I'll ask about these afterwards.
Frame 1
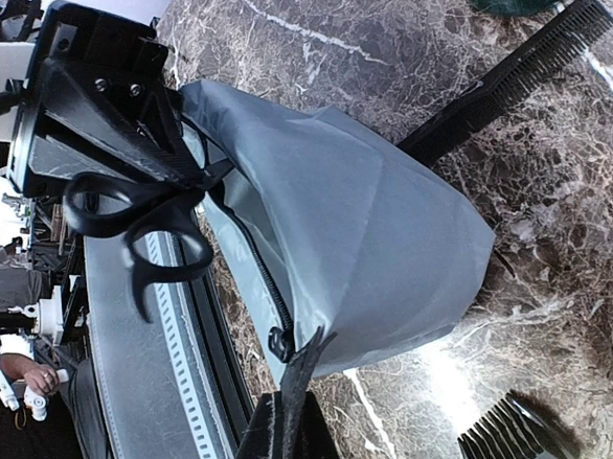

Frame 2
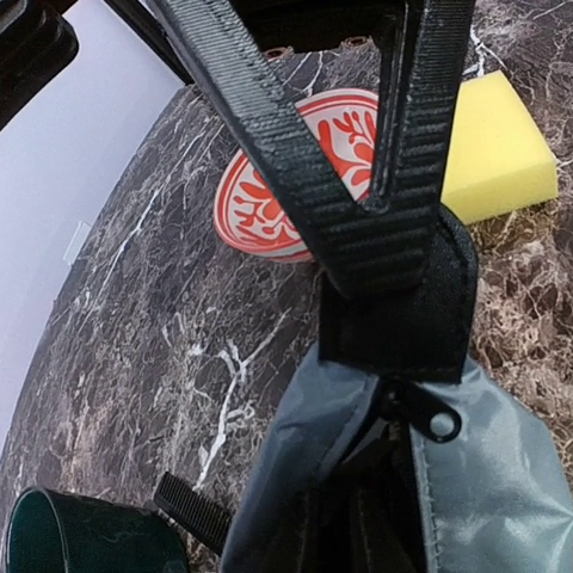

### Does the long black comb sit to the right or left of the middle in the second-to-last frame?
Right.

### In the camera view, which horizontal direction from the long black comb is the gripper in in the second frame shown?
Right.

